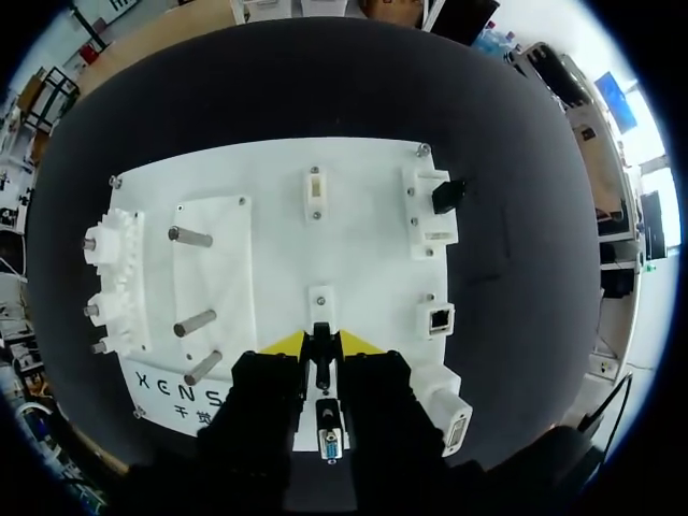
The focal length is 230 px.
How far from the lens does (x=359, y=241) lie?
0.151 m

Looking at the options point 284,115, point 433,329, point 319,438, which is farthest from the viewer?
point 284,115

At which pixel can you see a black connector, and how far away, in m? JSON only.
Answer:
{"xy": [446, 194], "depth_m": 0.115}

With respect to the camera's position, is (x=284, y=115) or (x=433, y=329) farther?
(x=284, y=115)

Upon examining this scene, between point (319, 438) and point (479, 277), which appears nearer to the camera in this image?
point (319, 438)

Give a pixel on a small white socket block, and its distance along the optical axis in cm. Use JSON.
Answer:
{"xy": [319, 302], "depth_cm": 14.7}

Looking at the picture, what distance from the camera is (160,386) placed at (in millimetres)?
130

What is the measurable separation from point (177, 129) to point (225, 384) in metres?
0.223

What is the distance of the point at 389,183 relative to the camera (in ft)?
0.507

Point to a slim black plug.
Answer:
[319, 353]

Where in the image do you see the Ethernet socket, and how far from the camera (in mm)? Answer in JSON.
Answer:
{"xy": [440, 318], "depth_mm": 137}

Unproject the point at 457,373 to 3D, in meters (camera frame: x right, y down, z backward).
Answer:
(0.114, 0.111, -0.161)

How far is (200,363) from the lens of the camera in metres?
0.109

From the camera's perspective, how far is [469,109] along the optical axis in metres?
0.177

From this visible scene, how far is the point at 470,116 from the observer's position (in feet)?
0.577

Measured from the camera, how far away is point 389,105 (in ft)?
0.553

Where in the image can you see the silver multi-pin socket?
(453,431)

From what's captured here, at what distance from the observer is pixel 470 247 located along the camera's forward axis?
6.57 inches

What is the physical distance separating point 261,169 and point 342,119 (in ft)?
0.255

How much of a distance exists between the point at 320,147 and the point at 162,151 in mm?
148

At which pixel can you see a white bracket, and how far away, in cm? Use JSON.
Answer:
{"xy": [429, 215], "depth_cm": 13.4}

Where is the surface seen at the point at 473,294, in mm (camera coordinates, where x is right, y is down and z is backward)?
(121, 37, -165)

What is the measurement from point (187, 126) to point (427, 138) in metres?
0.216
